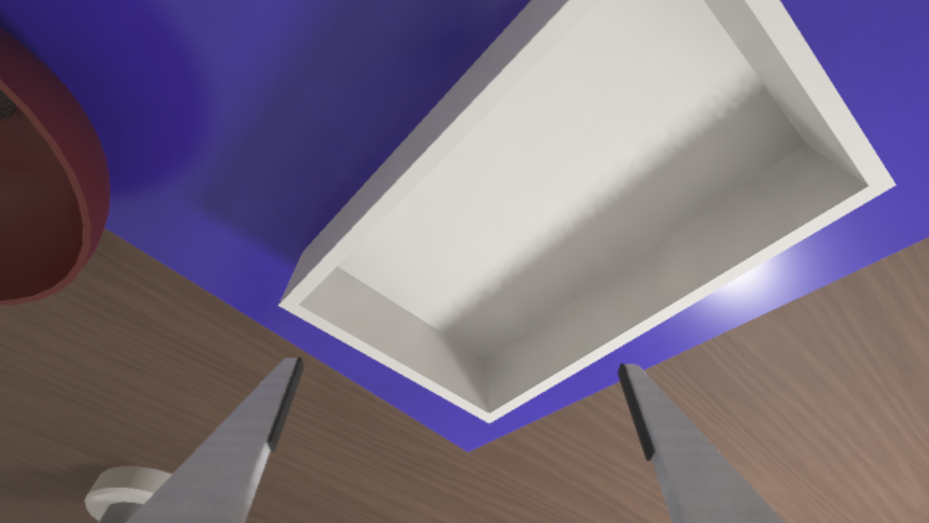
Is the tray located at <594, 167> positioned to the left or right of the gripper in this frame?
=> right
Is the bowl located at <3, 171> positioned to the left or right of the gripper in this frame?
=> left
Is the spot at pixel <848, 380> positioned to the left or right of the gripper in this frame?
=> right
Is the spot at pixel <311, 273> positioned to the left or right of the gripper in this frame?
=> left
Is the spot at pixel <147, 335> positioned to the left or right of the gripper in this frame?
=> left
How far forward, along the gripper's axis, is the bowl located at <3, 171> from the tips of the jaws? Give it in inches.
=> 4.3 inches
